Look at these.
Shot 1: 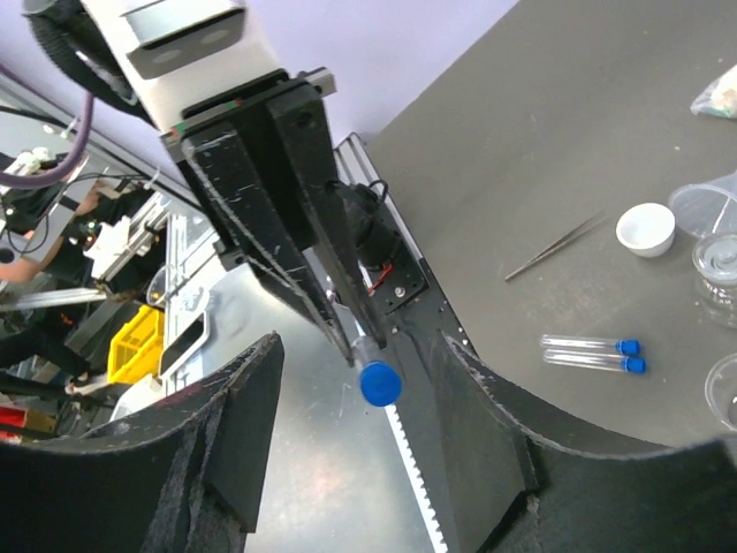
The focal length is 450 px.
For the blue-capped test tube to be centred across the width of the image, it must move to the left.
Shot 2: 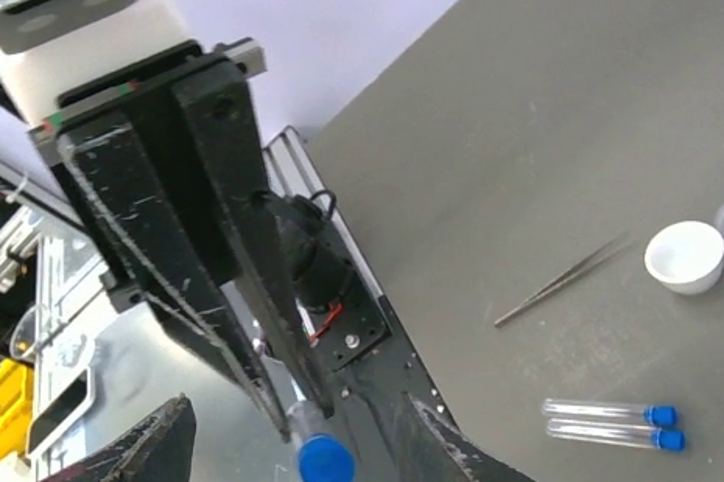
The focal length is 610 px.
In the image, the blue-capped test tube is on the right.
